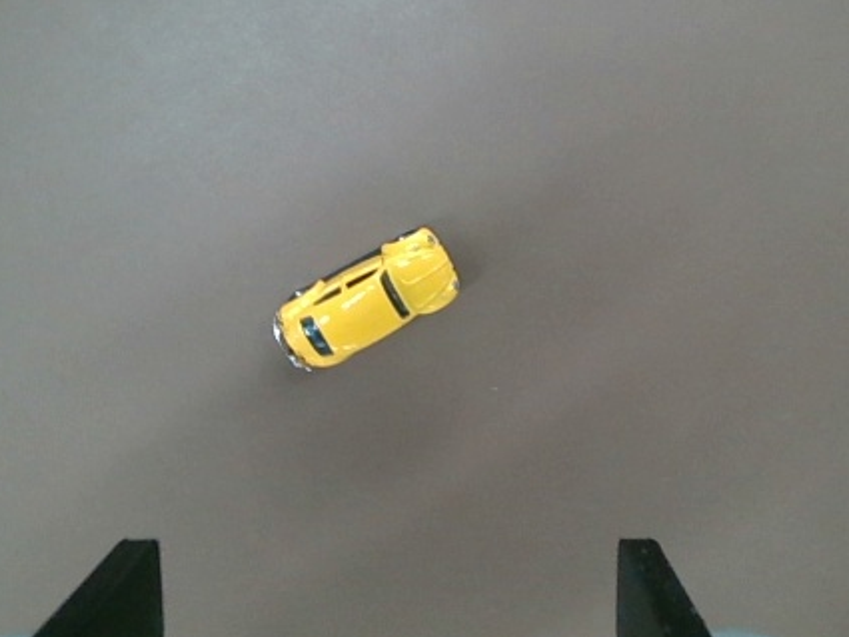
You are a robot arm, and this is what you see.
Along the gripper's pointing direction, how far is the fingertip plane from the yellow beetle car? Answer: 11.0 inches.
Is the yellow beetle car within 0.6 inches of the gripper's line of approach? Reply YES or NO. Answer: NO.
